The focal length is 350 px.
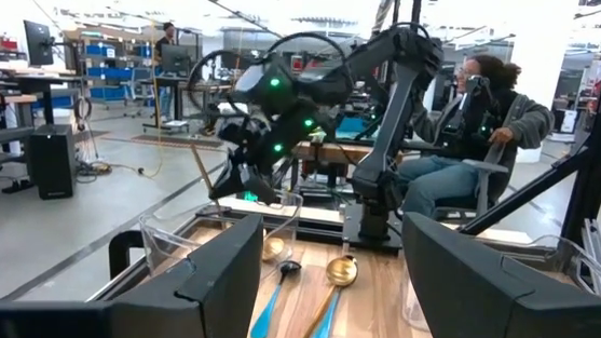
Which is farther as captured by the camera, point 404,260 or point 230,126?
point 404,260

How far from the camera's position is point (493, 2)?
4.557 meters

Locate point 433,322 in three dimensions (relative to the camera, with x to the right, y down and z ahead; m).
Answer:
(0.033, 0.039, 0.087)

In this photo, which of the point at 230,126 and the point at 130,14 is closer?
the point at 230,126

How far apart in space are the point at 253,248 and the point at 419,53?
2.111 feet

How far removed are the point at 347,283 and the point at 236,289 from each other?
1.702 feet

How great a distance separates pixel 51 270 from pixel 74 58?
3400 mm

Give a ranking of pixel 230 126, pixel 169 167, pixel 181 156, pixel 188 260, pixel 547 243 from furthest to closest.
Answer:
1. pixel 181 156
2. pixel 169 167
3. pixel 547 243
4. pixel 230 126
5. pixel 188 260

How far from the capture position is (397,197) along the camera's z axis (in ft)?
2.237

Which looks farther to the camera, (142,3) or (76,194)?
(142,3)

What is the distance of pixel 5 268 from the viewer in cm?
204.5

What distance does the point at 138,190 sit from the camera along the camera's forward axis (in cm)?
339.1

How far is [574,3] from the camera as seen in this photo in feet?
14.438

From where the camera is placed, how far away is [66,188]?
3.158 metres

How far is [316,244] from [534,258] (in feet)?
1.357

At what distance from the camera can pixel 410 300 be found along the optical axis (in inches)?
20.92

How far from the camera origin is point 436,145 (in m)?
1.787

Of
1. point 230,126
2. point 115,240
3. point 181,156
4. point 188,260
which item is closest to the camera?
point 188,260

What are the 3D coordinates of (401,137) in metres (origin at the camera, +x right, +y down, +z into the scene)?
(0.196, -0.061, 0.674)

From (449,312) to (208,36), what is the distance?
5546mm

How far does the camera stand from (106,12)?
498.7cm

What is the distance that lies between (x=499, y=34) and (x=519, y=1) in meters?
0.443

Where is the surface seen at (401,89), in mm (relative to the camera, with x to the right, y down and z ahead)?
(193, -152, 662)
